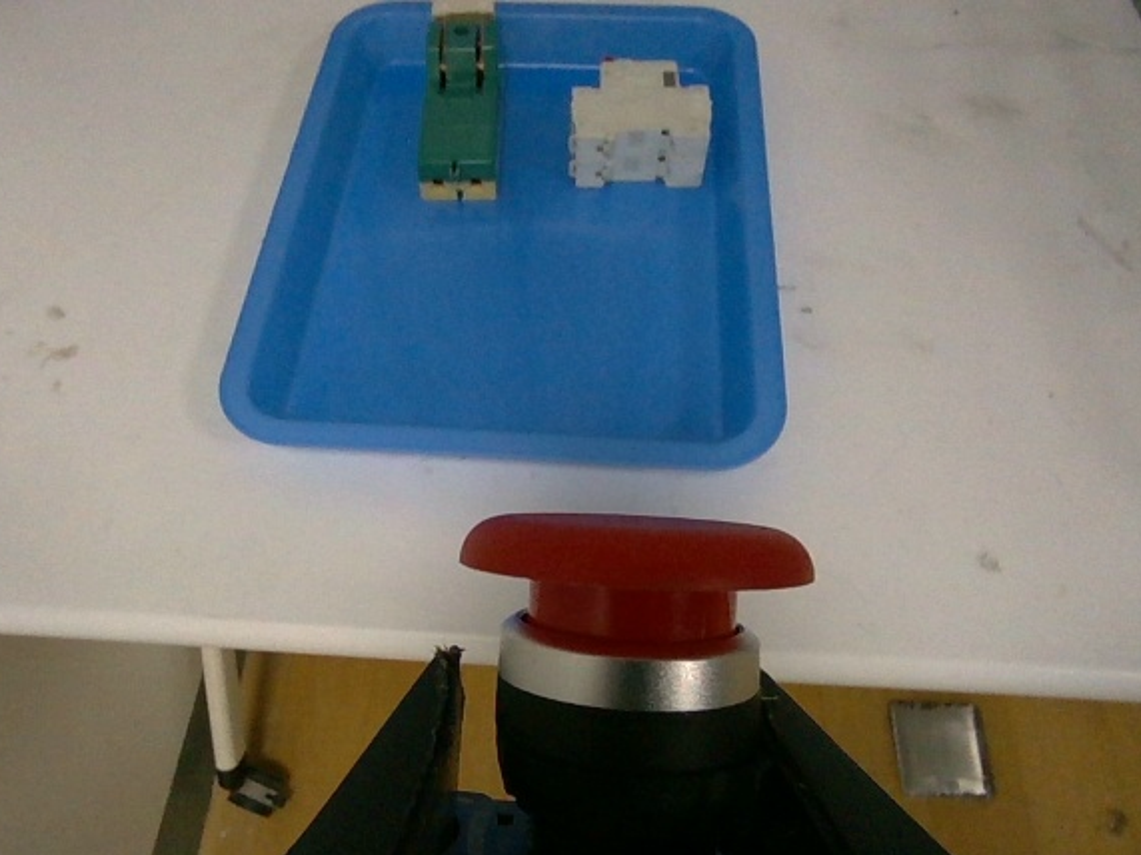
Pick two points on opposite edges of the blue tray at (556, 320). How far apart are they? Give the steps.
Real size: about 26.7 cm
Opposite edges: (269, 223), (773, 240)
Size in pixels = sqrt((773 - 269)^2 + (240 - 223)^2) = 504 px
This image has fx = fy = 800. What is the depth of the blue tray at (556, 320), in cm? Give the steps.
Depth = focal length * real size / size in pixels = 800 * 26.7 / 504 = 42.4 cm
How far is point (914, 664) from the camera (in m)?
0.336
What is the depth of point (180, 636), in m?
0.363
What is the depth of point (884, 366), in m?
0.408
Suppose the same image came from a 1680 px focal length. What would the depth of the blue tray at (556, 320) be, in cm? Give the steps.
Depth = focal length * real size / size in pixels = 1680 * 26.7 / 504 = 89.0 cm
